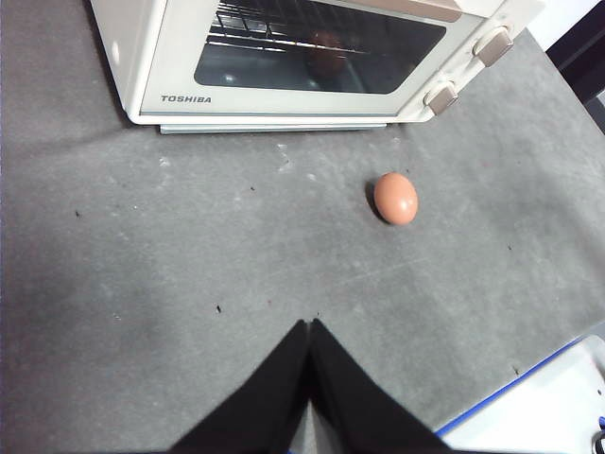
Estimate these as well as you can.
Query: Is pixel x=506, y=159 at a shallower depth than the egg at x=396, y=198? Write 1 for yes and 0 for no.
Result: 0
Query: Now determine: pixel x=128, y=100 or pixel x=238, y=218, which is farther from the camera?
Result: pixel x=238, y=218
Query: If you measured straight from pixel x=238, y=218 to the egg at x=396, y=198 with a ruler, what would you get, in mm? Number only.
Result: 172
